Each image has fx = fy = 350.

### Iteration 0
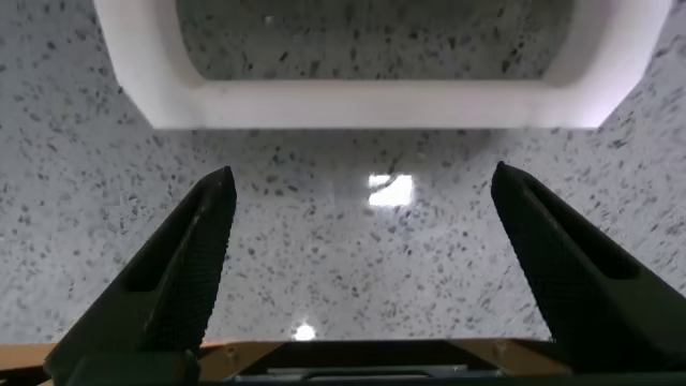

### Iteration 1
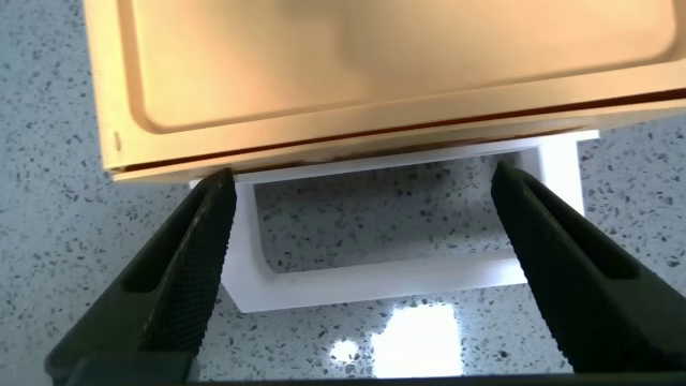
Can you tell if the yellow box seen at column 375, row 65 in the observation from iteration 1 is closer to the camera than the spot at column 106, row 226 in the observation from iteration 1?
yes
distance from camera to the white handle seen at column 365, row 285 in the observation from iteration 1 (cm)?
approximately 13.9 cm
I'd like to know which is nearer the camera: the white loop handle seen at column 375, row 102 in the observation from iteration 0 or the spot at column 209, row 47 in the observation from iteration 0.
the white loop handle seen at column 375, row 102 in the observation from iteration 0
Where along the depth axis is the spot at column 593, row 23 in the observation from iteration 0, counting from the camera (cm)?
approximately 9.3 cm
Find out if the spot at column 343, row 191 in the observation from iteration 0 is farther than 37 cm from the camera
no
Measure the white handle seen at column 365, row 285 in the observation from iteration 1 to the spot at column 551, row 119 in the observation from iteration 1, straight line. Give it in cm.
approximately 8.7 cm
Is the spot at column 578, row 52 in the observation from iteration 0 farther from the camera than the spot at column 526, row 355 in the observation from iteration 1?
no
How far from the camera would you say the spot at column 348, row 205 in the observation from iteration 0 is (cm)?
approximately 14.9 cm
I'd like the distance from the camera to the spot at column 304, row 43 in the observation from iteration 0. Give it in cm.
approximately 12.2 cm
